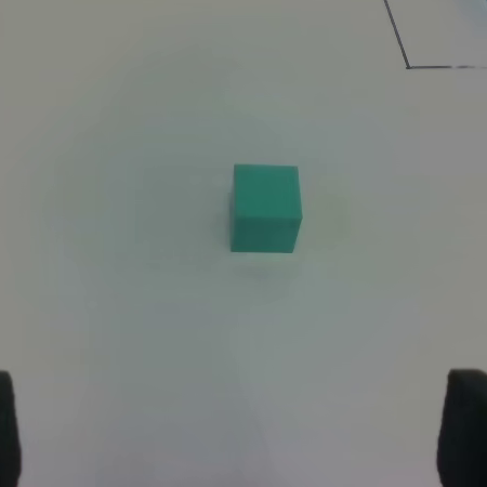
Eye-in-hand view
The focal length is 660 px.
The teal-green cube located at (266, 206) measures 0.039 m across.
